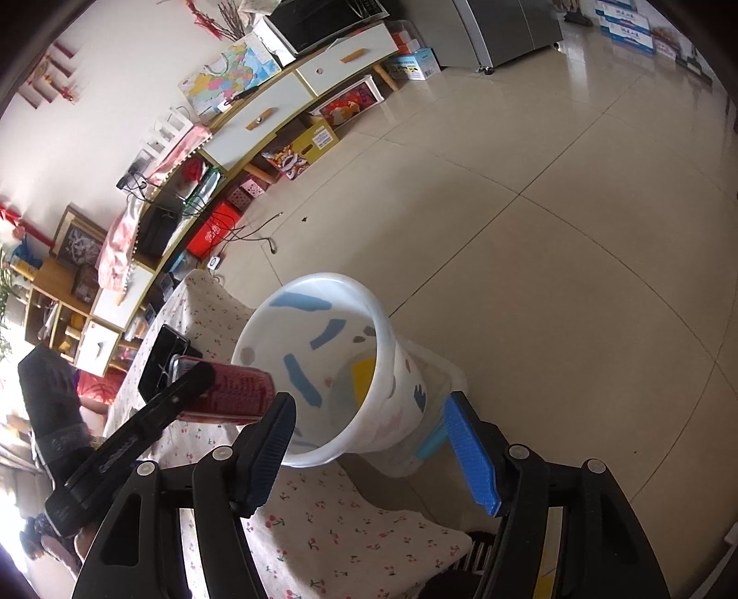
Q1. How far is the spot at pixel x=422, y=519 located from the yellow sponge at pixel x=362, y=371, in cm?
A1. The direct distance between the spot at pixel x=422, y=519 and the yellow sponge at pixel x=362, y=371 works out to 23.0 cm.

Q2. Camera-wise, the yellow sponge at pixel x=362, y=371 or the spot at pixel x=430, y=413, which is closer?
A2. Comparing the yellow sponge at pixel x=362, y=371 with the spot at pixel x=430, y=413, the nearer to the camera is the spot at pixel x=430, y=413.

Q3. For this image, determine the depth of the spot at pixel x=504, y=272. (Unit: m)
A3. Along the camera's viewing axis, the spot at pixel x=504, y=272 is 0.511 m out.

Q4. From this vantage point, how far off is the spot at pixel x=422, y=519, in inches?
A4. In camera coordinates, the spot at pixel x=422, y=519 has a depth of 11.7 in.

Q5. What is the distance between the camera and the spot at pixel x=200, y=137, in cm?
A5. The camera sees the spot at pixel x=200, y=137 at a depth of 75.4 cm.

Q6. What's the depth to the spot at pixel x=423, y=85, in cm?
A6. From the lens, the spot at pixel x=423, y=85 is about 96.3 cm away.

